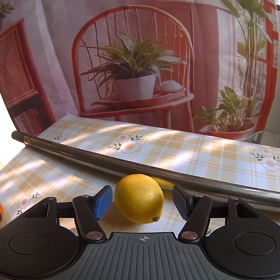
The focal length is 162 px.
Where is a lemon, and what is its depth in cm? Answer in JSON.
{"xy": [139, 198], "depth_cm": 16.4}
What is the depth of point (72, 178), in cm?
26.3
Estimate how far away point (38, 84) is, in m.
0.446
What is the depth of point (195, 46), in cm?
45.1
